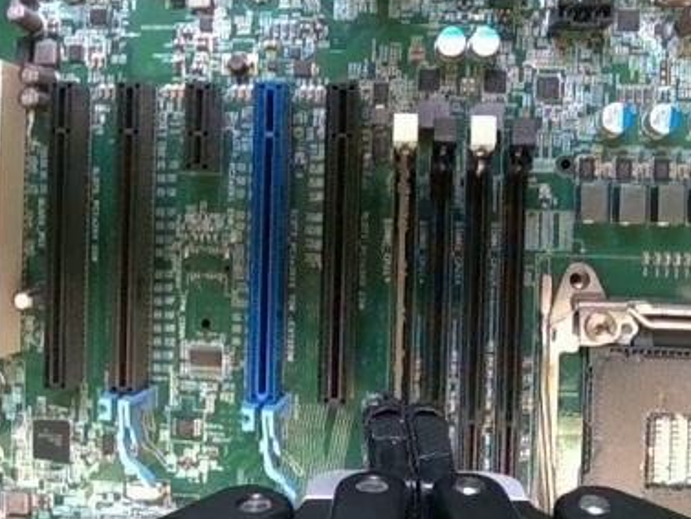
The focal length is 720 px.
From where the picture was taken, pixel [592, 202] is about 19.7 centimeters away.
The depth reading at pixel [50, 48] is 21.3 centimeters.
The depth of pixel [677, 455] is 20.3 centimeters.
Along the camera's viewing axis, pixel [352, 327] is 20.8 centimeters out.
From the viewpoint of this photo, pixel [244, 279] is 21.4 centimeters away.
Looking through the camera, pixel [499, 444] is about 20.6 centimeters away.
